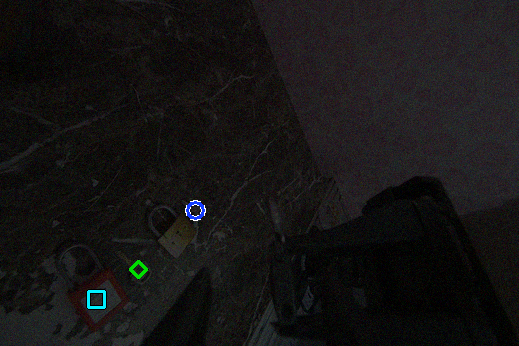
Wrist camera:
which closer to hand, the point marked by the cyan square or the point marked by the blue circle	The point marked by the cyan square.
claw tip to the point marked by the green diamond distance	25.8 centimetres.
